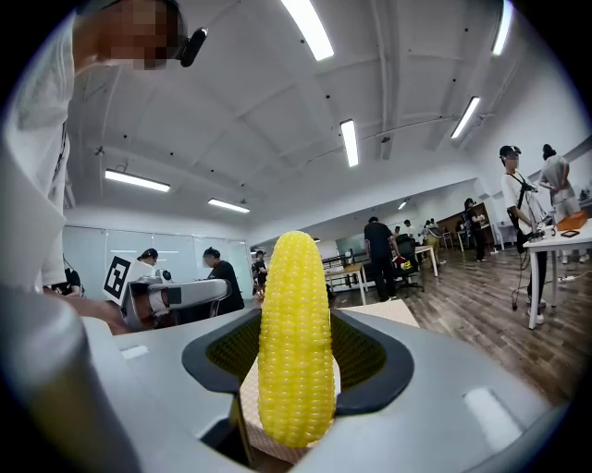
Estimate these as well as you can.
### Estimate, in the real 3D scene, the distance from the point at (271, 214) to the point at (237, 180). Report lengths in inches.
67.1 in

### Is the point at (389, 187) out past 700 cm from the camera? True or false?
False

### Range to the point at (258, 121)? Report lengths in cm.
207.1 cm

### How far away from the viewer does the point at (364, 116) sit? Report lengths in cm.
209.5 cm

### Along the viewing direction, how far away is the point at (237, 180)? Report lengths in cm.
355.9 cm

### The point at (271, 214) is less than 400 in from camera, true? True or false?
True

